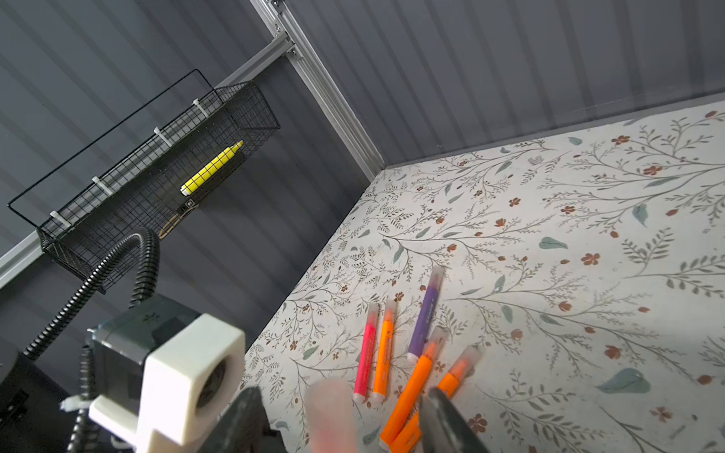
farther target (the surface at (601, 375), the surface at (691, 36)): the surface at (691, 36)
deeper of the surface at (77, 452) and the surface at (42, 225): the surface at (42, 225)
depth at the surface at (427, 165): 70.9 centimeters
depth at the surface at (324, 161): 79.7 centimeters
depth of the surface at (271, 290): 70.0 centimeters
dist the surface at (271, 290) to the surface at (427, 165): 43.4 centimeters
